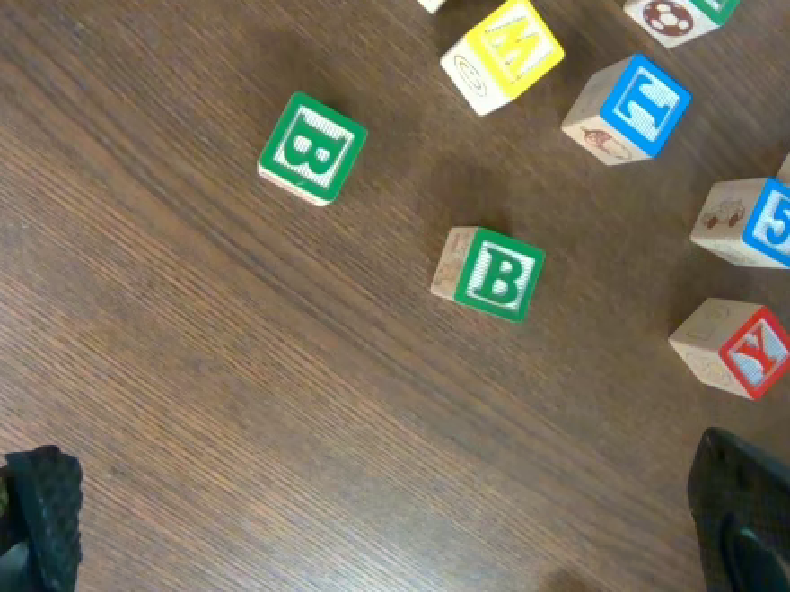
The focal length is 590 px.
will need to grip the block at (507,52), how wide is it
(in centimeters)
About 4 cm

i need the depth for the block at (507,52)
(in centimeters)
About 22 cm

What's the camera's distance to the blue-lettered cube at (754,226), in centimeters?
About 24 cm

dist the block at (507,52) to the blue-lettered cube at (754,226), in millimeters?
About 127 mm

